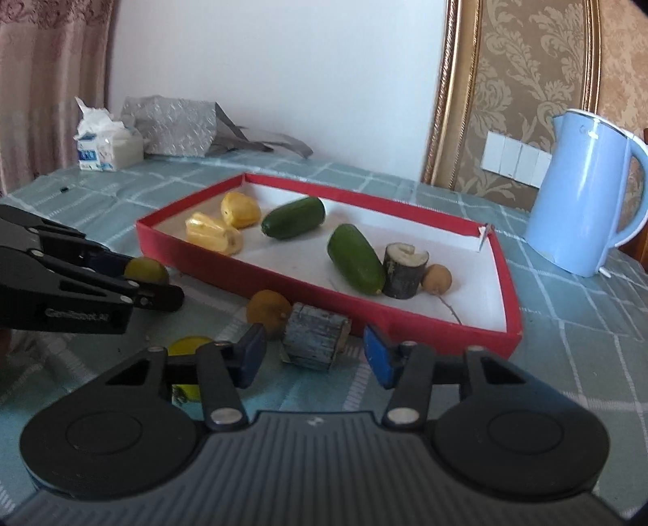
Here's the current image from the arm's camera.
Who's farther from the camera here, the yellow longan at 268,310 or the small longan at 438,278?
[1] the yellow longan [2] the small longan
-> 2
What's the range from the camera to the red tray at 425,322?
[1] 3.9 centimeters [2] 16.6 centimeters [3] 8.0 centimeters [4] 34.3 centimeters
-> 2
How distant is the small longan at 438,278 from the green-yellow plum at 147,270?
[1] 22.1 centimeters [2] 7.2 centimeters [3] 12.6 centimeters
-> 1
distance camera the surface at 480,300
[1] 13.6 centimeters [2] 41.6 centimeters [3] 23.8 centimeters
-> 3
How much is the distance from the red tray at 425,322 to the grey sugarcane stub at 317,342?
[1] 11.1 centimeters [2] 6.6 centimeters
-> 2
